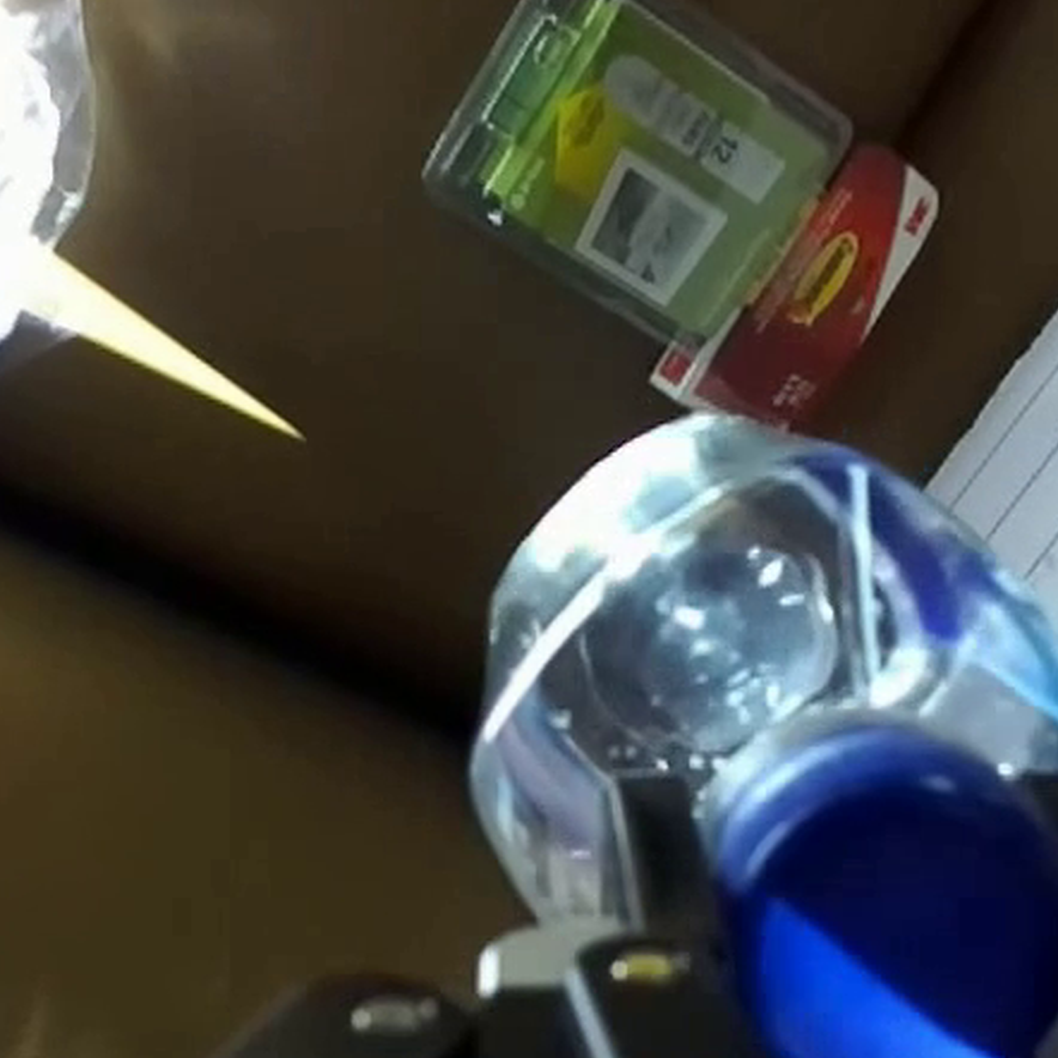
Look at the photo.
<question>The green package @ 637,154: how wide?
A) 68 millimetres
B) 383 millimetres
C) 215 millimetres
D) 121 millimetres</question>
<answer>D</answer>
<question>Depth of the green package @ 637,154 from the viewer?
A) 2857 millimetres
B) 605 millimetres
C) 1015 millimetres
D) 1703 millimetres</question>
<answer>B</answer>
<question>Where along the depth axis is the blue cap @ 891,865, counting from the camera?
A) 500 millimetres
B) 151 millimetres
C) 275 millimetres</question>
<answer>B</answer>
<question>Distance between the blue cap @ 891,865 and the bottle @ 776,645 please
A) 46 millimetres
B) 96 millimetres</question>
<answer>A</answer>
